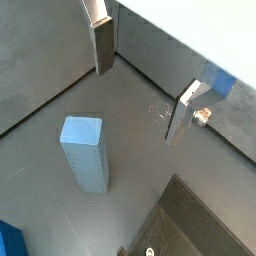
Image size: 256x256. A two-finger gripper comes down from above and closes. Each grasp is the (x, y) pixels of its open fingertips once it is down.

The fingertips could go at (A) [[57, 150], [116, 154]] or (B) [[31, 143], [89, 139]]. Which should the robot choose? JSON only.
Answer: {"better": "A", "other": "finger_hits_object"}

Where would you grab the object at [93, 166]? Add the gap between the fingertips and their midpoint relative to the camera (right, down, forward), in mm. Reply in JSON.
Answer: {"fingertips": [[51, 158], [120, 142]], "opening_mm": 81, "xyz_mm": [-45, 19, 187]}

